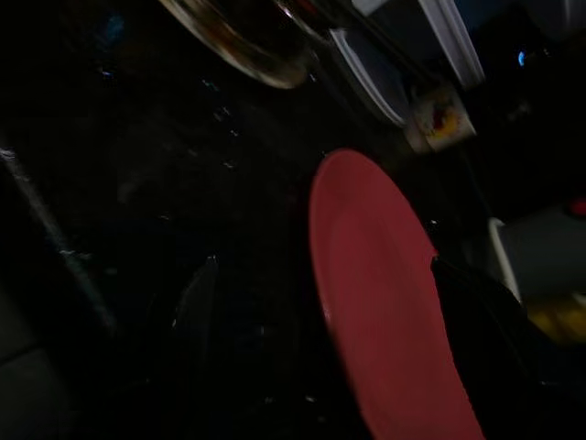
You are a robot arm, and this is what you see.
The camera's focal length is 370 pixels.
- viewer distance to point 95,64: 14.4 cm
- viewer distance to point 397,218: 31.2 cm
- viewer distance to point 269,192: 20.4 cm
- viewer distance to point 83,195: 11.7 cm
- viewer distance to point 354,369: 17.0 cm
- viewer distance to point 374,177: 29.8 cm
